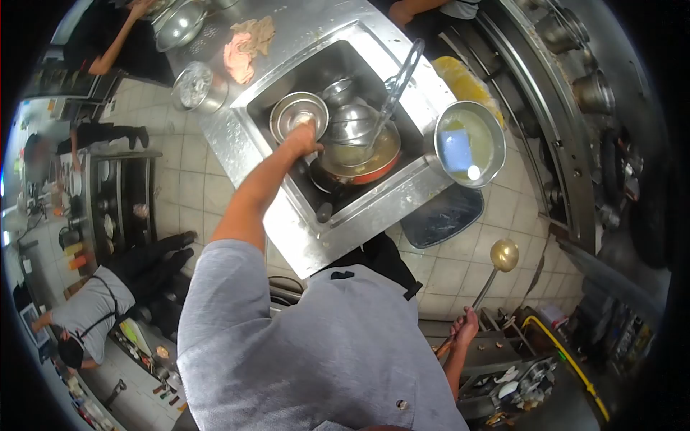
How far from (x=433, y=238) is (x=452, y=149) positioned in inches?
22.71

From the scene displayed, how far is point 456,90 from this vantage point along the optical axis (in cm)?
75.3

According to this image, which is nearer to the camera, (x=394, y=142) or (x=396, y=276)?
(x=396, y=276)

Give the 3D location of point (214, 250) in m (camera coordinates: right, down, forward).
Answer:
(-0.156, 0.045, 0.241)

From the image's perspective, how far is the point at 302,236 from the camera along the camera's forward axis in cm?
59.7

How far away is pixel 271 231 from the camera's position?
1.965 ft

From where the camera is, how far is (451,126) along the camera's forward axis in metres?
0.45

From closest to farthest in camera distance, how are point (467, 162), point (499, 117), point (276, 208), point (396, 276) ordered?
1. point (467, 162)
2. point (276, 208)
3. point (396, 276)
4. point (499, 117)

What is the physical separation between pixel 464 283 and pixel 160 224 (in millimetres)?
2783

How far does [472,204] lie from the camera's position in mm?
971

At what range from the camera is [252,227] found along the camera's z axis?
0.31 metres

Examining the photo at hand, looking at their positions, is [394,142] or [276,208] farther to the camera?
[394,142]

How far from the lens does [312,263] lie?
61.2 centimetres

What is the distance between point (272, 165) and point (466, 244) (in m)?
1.51

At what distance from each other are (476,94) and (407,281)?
812 mm

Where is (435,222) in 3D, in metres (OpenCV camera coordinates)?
(0.479, 0.040, 1.043)

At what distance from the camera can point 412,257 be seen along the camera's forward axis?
1.49 meters

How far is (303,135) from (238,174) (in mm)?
217

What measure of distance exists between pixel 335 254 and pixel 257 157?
34.4 cm

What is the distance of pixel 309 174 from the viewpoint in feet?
2.52

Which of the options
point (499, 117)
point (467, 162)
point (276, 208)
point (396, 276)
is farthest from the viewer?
point (499, 117)

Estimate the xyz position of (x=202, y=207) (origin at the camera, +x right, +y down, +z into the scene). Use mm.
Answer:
(-1122, -60, 1544)
